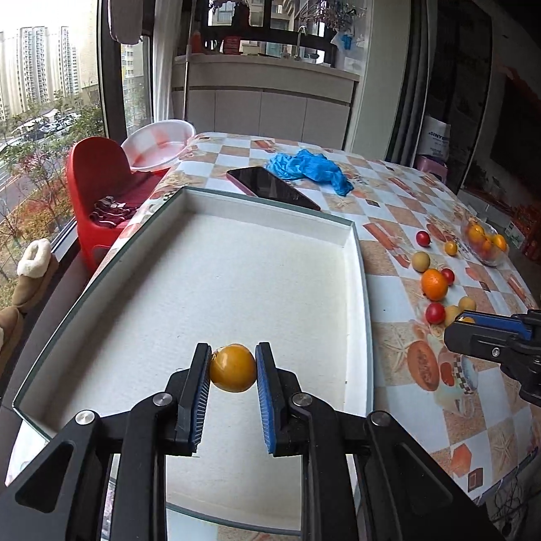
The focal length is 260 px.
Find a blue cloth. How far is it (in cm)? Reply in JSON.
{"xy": [318, 167], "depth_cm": 40.7}
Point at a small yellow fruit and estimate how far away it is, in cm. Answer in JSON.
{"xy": [232, 371], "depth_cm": 10.7}
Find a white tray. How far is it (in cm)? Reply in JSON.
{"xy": [218, 269], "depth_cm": 24.7}
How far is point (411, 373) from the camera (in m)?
0.18
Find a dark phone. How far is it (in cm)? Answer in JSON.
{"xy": [255, 181], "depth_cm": 38.4}
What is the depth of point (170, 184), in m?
0.37
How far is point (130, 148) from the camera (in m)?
1.10
